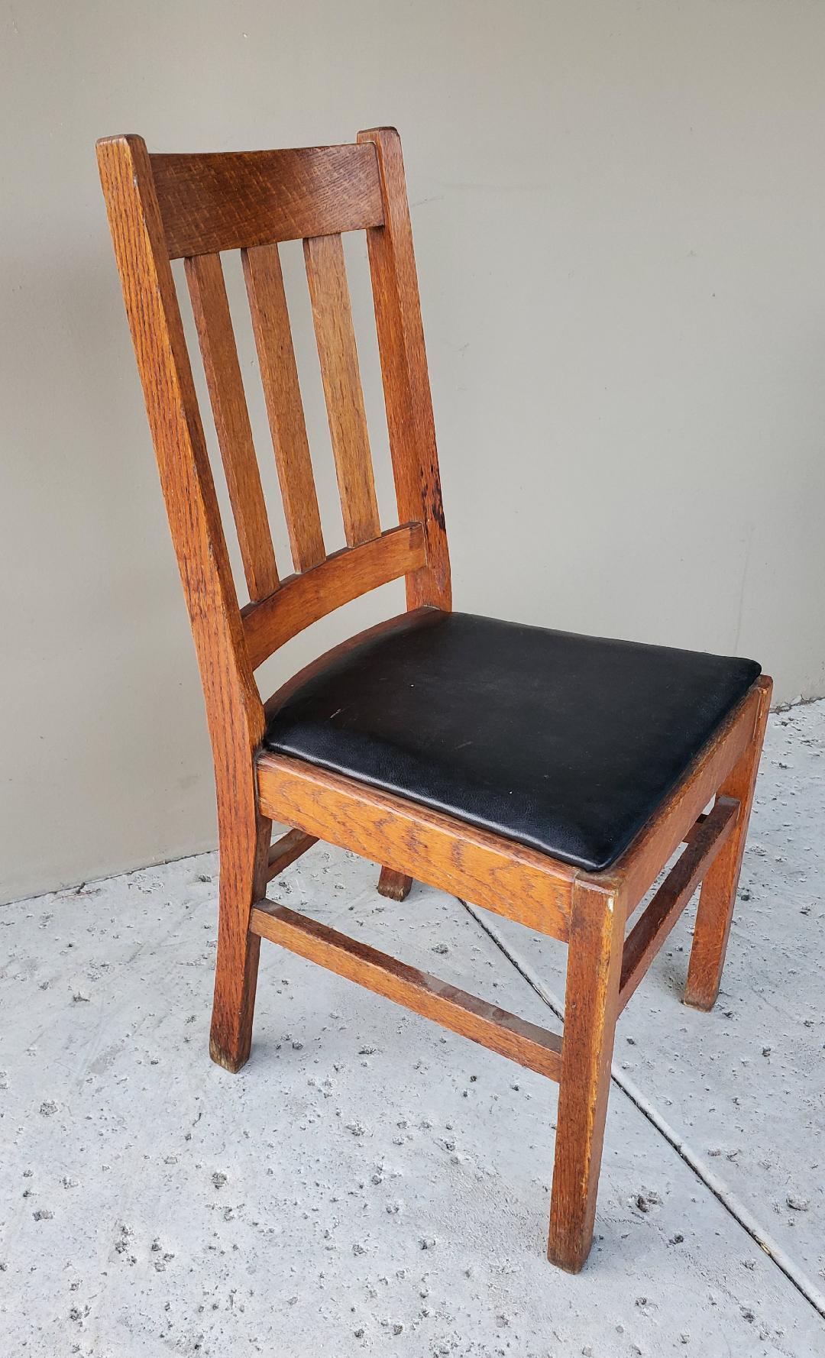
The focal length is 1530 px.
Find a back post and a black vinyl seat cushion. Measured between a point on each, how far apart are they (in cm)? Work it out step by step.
Back post: pixel (200, 577), depth ≈ 151.9 cm
Black vinyl seat cushion: pixel (512, 727), depth ≈ 153.3 cm
Offset across the image ≈ 34.6 cm
Depth offset = 153.3 - 151.9 = 1.4 cm
Straight-line distance = sqrt(offset across the image^2 + depth offset^2) = sqrt(34.6^2 + 1.4^2) = 34.6 cm
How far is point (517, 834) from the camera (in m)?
1.417
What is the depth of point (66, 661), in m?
2.016
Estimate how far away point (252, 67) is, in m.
1.832
